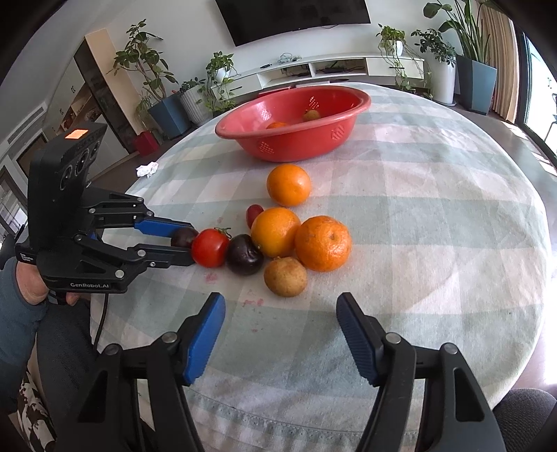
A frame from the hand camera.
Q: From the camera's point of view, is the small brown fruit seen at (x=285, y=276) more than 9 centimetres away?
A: Yep
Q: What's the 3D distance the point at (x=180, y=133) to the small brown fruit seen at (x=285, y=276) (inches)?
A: 106.3 inches
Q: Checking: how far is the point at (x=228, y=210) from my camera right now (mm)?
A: I'd estimate 219 millimetres.
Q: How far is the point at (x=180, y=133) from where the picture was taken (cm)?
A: I'd estimate 214.7 centimetres.
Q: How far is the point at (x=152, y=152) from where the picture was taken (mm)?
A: Roughly 2260 millimetres.
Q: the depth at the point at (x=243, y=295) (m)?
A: Looks like 0.152 metres.
